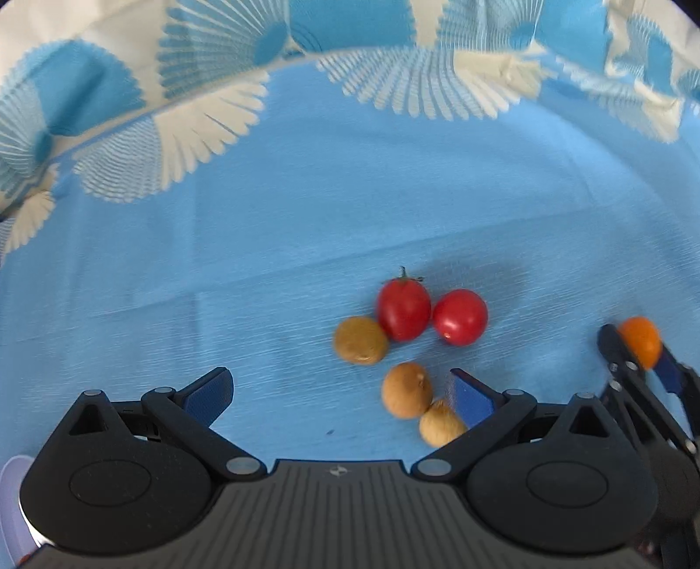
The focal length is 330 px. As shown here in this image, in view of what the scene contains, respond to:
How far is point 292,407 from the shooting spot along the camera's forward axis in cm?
17.4

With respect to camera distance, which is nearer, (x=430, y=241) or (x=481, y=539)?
(x=481, y=539)

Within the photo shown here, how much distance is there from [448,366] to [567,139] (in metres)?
0.23

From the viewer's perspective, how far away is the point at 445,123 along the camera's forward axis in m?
0.24

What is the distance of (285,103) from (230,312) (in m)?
0.19

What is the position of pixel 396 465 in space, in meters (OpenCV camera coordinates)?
(0.012, 0.036, 0.061)

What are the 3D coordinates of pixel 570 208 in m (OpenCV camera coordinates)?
(0.175, -0.065, 0.199)

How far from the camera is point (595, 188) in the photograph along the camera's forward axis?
7.91 inches

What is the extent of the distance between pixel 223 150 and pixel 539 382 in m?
0.29

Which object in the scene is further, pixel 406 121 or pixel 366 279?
pixel 406 121

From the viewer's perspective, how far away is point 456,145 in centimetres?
22.9

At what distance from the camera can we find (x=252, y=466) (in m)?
0.06

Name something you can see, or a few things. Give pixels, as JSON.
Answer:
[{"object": "pale plate", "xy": [11, 502]}]

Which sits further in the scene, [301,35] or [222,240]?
[301,35]

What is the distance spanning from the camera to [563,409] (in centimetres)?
8.0

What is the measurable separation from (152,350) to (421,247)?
0.19 m

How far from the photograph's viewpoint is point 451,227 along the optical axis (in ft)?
0.67

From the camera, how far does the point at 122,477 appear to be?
0.149ft
